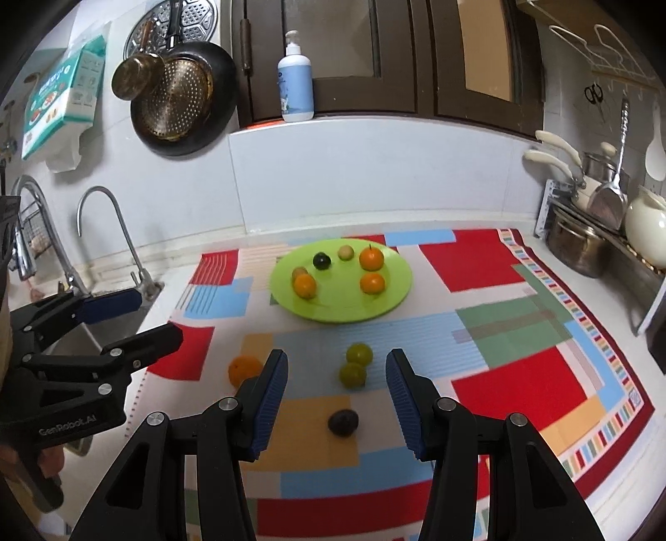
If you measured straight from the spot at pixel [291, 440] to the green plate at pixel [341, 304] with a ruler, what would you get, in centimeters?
Best guess: 19.8 cm.

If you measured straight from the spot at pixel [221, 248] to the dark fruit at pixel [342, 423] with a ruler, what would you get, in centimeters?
Best guess: 42.0 cm.

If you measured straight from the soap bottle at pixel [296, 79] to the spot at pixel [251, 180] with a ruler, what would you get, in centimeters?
Best guess: 20.6 cm.

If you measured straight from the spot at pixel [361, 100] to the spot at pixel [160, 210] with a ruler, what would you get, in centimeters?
Best guess: 47.1 cm.

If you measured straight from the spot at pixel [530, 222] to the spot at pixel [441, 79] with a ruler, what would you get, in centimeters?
Best guess: 41.2 cm.

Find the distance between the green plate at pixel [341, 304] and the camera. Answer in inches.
14.1 in, roughly.

